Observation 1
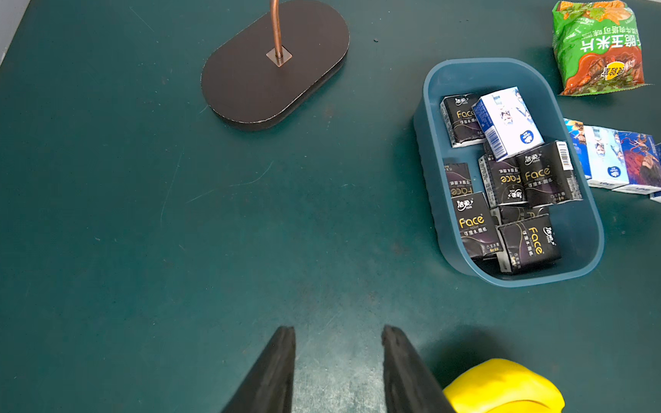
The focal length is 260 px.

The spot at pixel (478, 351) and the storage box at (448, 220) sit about 14.2 centimetres from each other.
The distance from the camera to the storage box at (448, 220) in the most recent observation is 25.8 centimetres.
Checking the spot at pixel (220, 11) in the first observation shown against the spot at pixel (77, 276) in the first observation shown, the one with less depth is the spot at pixel (77, 276) in the first observation shown.
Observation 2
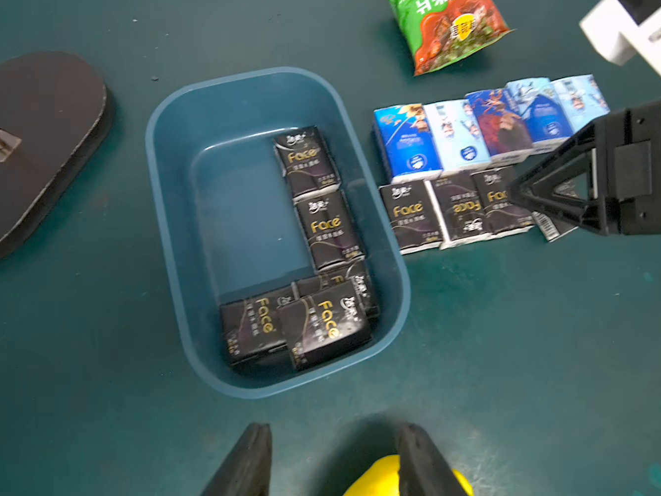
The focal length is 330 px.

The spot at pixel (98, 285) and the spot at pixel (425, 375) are 28.8 centimetres apart.
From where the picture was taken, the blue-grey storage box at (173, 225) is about 25.3 centimetres away.
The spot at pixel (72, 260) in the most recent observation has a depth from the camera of 29.2 centimetres.
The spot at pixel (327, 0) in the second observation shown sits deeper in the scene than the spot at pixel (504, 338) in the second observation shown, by 11.4 centimetres.
